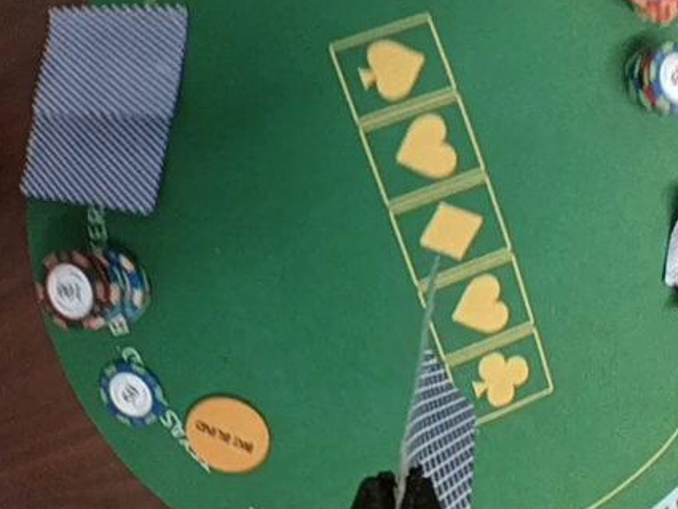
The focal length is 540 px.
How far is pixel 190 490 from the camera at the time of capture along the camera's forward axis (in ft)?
0.994

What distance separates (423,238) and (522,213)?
0.056 metres

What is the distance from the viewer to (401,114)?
0.877 feet

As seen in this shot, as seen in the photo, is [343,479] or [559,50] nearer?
[559,50]

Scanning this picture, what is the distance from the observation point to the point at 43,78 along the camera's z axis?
261 millimetres

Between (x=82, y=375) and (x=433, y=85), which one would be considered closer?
(x=433, y=85)

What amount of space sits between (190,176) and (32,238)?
0.106m

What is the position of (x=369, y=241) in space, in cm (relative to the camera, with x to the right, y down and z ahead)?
(1.6, -0.7, 27.8)

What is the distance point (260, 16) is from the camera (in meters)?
0.259

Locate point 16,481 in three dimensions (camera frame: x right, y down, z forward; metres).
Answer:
(-0.228, 0.159, 0.310)

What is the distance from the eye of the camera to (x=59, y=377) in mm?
295

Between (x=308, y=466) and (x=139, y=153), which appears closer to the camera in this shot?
(x=139, y=153)

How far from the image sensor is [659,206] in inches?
10.77

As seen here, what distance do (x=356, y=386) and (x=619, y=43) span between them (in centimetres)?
24.6

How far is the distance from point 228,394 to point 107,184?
13.3cm

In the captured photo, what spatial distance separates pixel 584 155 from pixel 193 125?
212 millimetres

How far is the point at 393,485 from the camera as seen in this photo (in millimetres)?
89

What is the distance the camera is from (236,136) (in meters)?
0.270

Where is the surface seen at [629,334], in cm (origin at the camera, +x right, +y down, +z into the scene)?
(17.2, 5.0, 28.6)

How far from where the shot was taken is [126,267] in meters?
0.268

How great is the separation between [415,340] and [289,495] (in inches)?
4.87
